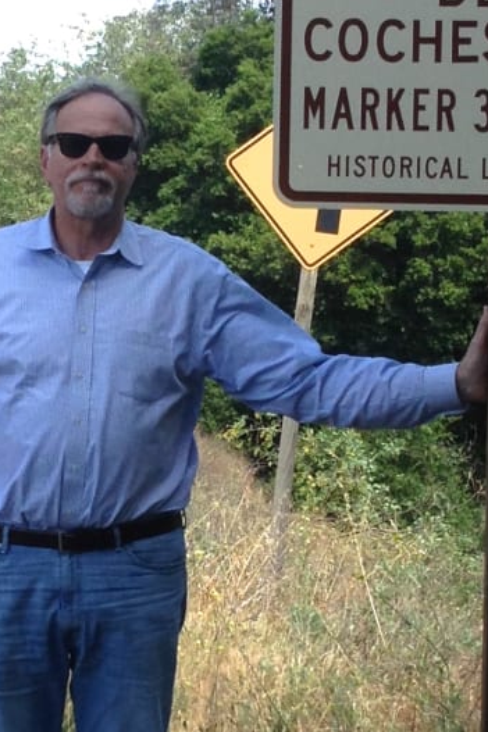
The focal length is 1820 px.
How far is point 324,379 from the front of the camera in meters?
3.65

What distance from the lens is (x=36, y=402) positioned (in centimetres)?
363

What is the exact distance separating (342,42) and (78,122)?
65cm

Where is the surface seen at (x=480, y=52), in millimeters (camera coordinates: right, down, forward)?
(432, -574, 3305)

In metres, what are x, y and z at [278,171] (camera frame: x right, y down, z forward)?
(0.07, -0.36, 3.40)

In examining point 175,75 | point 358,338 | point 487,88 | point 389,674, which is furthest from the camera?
point 175,75

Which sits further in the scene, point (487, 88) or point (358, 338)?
point (358, 338)

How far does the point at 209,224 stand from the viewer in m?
19.7

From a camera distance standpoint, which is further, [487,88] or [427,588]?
[427,588]

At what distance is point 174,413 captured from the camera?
147 inches

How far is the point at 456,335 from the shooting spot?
58.3 ft

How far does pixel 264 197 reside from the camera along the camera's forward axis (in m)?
9.59

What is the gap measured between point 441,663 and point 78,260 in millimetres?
2941

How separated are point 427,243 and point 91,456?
550 inches

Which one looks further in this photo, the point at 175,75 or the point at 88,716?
the point at 175,75

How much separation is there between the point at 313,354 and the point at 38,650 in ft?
2.64

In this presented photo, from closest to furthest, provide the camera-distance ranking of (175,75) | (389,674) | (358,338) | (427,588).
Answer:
(389,674) < (427,588) < (358,338) < (175,75)

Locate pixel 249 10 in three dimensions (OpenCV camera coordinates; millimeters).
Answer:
(74, -4773, 24283)

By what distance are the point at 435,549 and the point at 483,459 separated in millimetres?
5969

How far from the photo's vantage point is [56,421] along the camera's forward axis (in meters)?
3.62

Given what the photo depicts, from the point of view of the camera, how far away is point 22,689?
3.64 m

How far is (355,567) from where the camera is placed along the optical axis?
9441mm

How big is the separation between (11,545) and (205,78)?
1950cm
